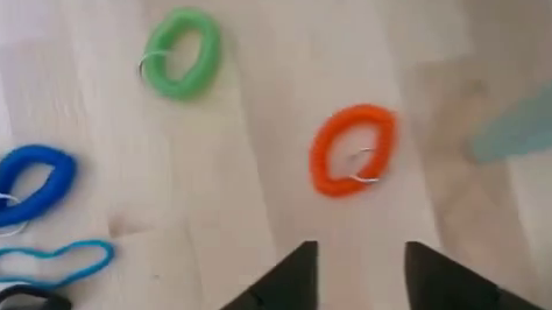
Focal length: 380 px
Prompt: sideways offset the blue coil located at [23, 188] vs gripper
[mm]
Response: 195 to the left

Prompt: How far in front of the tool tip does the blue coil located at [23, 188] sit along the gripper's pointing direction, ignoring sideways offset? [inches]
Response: 4.5

